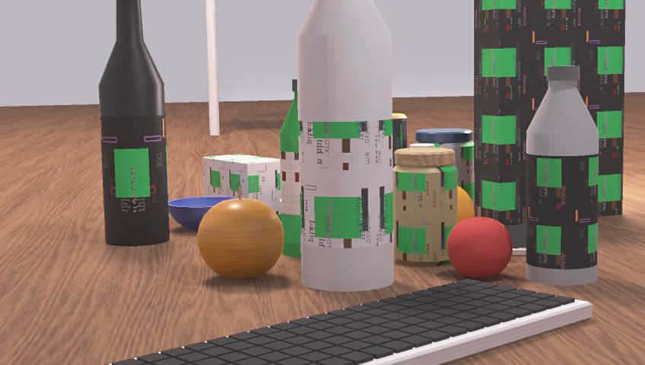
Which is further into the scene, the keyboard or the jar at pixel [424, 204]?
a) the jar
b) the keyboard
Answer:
a
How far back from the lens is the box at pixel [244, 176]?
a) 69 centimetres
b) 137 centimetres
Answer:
b
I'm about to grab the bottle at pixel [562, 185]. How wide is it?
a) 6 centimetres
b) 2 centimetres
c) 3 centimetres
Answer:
a
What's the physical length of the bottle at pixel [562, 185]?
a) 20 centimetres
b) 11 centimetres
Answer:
a
